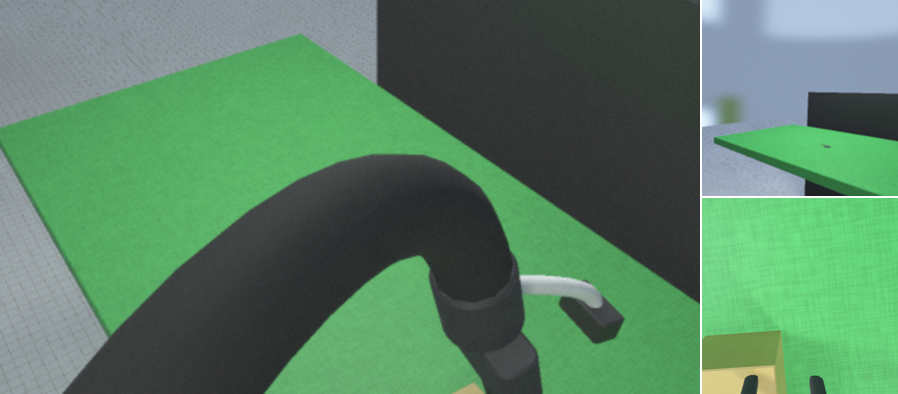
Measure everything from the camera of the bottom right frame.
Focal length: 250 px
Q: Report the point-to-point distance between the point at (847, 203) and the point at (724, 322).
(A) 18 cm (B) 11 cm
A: B
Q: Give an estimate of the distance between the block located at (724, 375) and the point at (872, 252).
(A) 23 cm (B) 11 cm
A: B
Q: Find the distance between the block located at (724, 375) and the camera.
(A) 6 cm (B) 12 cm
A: B
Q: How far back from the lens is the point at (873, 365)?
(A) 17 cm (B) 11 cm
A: A
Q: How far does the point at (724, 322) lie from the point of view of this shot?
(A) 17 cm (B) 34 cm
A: A
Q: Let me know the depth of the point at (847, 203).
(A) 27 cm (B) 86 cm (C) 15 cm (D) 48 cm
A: C
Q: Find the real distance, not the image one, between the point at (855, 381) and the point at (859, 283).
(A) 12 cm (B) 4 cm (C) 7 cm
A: C
